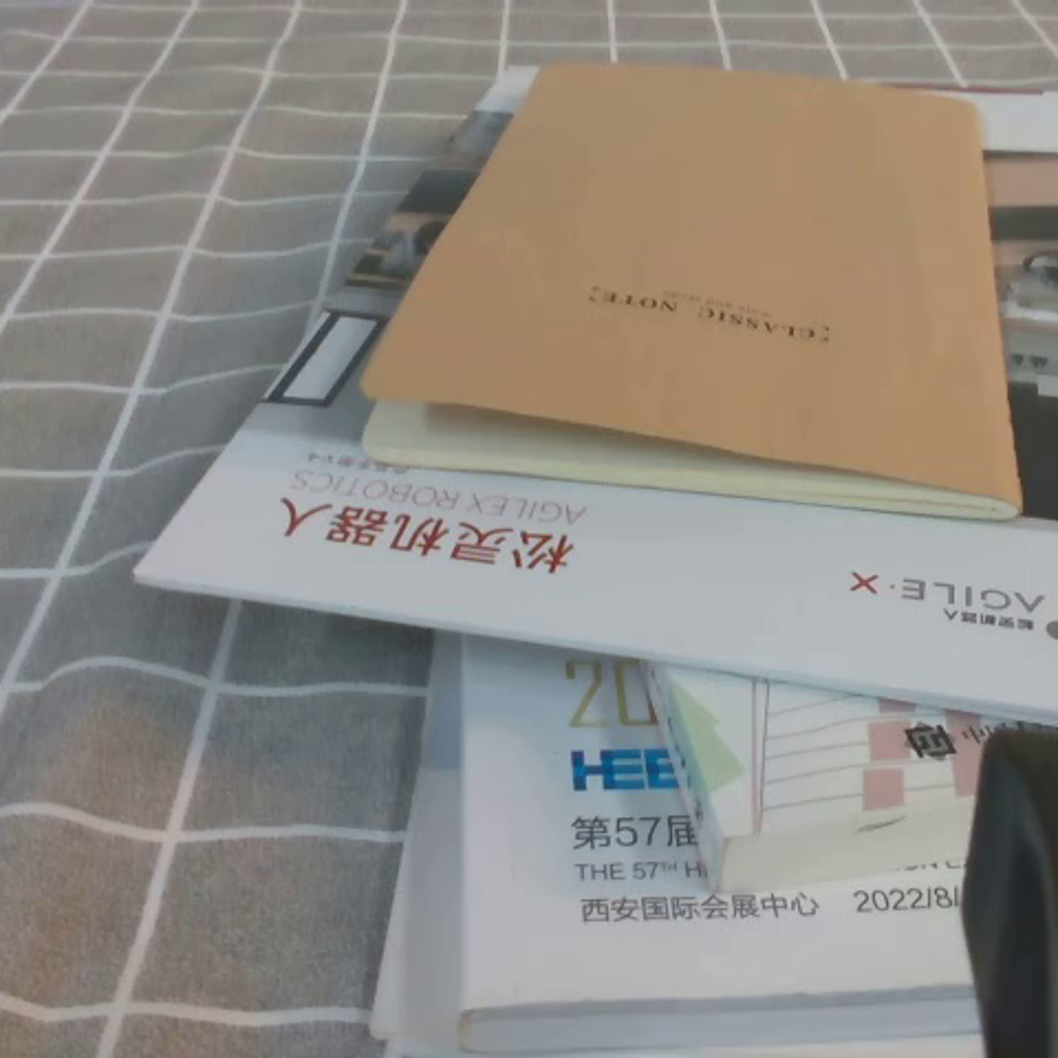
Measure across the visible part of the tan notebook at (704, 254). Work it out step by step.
True size ≈ 14.3 cm
Endpoints: (457, 214), (996, 303)
Size in the image = √((996 - 457)² + (303 - 214)²) = 546 px
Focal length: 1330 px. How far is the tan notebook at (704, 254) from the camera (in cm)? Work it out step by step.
Depth = focal length · true size / size in the image = 1330 · 14.3 / 546 = 34.8 cm
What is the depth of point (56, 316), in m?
0.427
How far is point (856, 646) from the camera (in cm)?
26.1
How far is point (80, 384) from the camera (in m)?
0.397
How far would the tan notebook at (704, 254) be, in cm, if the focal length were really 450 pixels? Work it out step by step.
Depth = focal length · true size / size in the image = 450 · 14.3 / 546 = 11.8 cm
